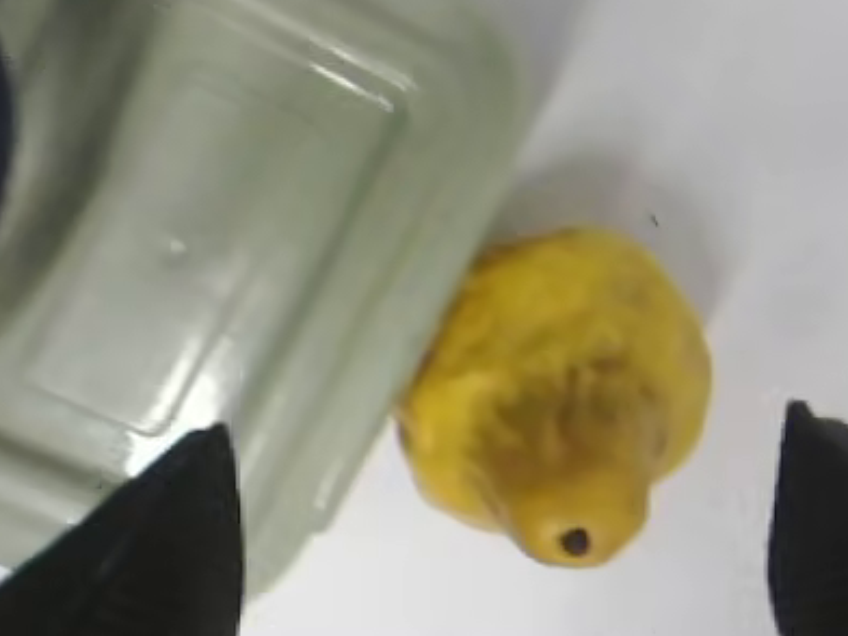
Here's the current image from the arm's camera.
Q: If the image were mistakenly rotated 180 degrees, which side of centre would the pear land on, left or right?
A: left
Q: If the pear were knocked straight sideways toward the farther of the photo's left and right edges, which edge would it head for, right or left?
A: left
